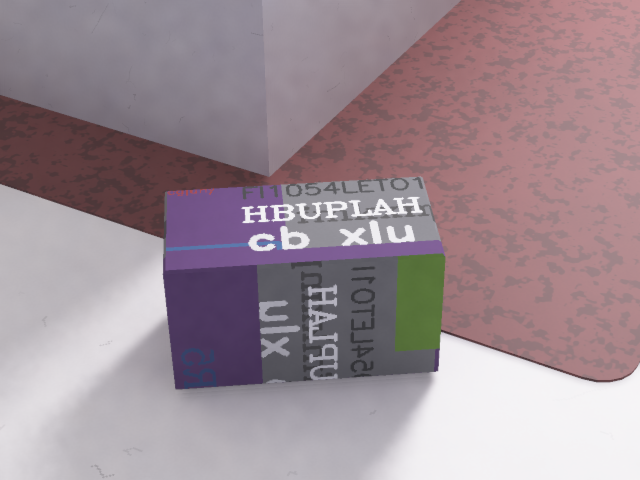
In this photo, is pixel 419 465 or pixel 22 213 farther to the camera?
pixel 22 213

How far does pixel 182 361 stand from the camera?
1.164ft

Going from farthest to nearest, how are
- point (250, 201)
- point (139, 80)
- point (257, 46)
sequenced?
1. point (139, 80)
2. point (257, 46)
3. point (250, 201)

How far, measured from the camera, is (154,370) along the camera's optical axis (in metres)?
0.37

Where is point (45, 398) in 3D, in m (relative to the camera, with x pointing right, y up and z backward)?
(-0.082, -0.047, -0.361)

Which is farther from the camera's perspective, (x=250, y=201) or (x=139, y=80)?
(x=139, y=80)

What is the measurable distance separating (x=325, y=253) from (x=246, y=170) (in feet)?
0.41

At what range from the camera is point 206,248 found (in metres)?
0.34

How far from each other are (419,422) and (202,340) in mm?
67

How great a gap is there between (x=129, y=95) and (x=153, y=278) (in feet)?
0.31

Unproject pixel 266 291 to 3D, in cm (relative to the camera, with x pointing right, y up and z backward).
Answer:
(-1.5, -1.5, -34.2)

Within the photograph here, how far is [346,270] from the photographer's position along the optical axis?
0.34 metres

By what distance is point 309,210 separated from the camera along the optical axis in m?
0.36

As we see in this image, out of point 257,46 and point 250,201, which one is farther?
point 257,46

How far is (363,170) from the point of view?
45.9cm

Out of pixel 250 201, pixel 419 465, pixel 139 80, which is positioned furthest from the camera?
pixel 139 80

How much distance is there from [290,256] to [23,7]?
197mm

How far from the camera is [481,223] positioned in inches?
16.93

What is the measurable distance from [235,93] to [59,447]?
15.5 centimetres

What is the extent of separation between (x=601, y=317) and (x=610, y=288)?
0.02 m

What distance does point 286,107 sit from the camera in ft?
1.48

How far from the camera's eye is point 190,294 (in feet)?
1.12

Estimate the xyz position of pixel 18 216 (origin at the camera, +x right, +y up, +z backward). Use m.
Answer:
(-0.109, 0.009, -0.438)
